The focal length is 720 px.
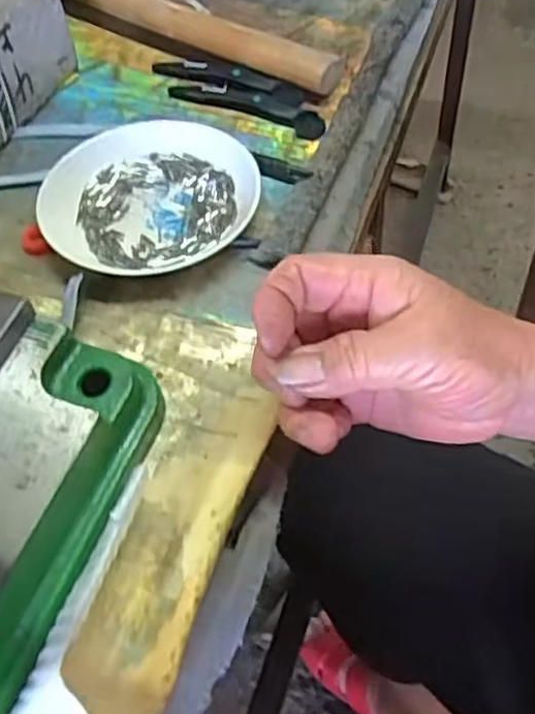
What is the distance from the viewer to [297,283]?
0.896ft

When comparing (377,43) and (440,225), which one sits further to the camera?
(440,225)

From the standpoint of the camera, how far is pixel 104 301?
36.1 cm

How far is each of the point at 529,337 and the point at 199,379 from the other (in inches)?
5.72

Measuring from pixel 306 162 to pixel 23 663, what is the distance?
28.8 centimetres

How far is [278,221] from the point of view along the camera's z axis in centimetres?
38.1

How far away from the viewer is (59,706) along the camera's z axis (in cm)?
24.1

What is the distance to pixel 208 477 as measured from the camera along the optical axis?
301mm

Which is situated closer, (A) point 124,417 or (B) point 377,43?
(A) point 124,417

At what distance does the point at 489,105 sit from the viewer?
120.2 cm

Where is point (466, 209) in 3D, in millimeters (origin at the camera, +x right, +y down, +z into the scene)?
(319, -239, 1129)

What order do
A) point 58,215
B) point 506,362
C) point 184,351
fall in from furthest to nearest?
point 58,215, point 184,351, point 506,362

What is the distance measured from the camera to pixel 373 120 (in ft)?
1.403

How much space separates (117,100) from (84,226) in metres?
0.120

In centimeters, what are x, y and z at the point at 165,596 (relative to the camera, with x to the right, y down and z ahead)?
(-3.7, 8.6, 26.8)

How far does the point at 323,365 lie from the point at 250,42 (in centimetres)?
28.1

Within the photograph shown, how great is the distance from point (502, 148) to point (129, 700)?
1107 mm

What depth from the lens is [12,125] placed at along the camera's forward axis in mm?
437

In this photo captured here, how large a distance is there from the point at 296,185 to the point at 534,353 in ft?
0.589

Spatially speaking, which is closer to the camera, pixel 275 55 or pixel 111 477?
pixel 111 477

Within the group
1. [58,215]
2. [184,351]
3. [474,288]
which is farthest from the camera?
[474,288]

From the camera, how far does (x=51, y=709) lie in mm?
243

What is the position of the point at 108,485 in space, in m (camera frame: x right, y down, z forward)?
(-0.062, 0.049, 0.289)
